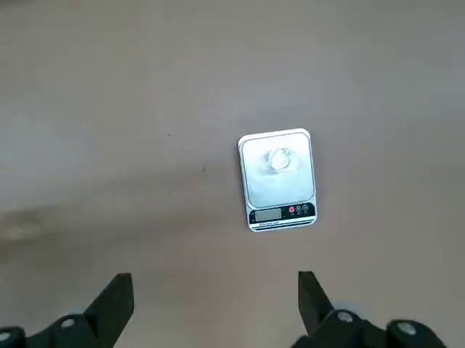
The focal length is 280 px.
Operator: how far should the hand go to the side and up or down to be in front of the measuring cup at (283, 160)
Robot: 107 millimeters to the right; 37 millimeters up
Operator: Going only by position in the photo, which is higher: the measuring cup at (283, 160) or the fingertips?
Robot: the measuring cup at (283, 160)
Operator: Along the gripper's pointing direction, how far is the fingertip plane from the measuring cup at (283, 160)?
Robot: 411 millimeters
